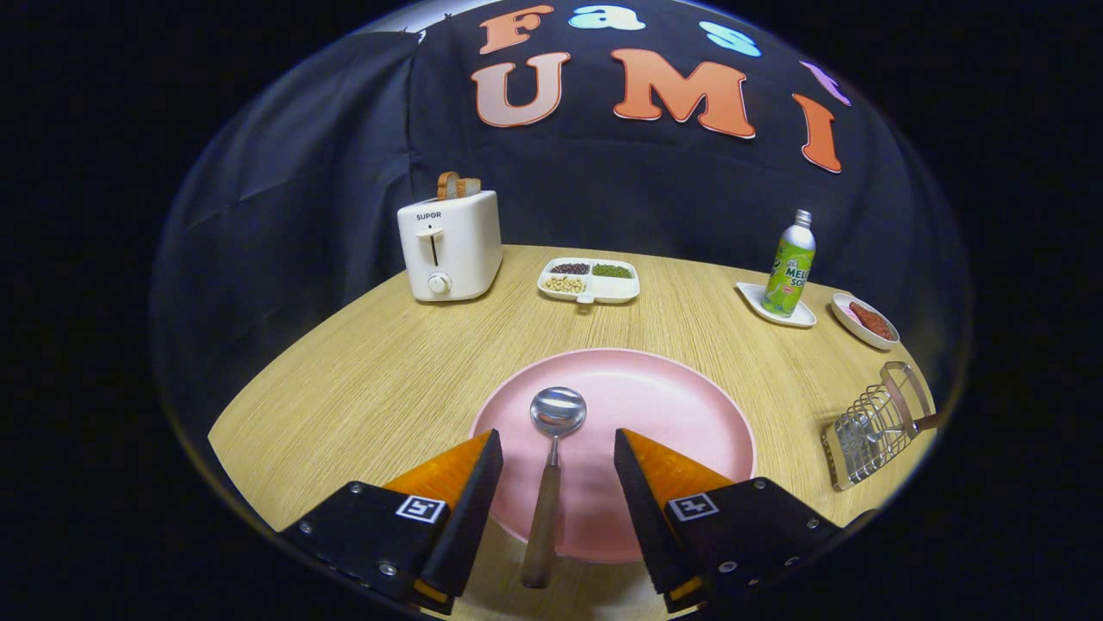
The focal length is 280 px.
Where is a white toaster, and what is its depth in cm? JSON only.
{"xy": [450, 246], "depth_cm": 34.0}
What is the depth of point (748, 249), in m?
0.582
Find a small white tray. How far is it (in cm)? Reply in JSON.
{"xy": [796, 320], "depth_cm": 33.9}
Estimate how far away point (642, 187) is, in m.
0.584
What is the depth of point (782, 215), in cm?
49.3
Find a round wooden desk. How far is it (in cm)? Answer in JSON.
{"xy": [379, 379], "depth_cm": 24.5}
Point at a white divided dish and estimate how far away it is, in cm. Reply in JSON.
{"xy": [590, 281], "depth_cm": 42.8}
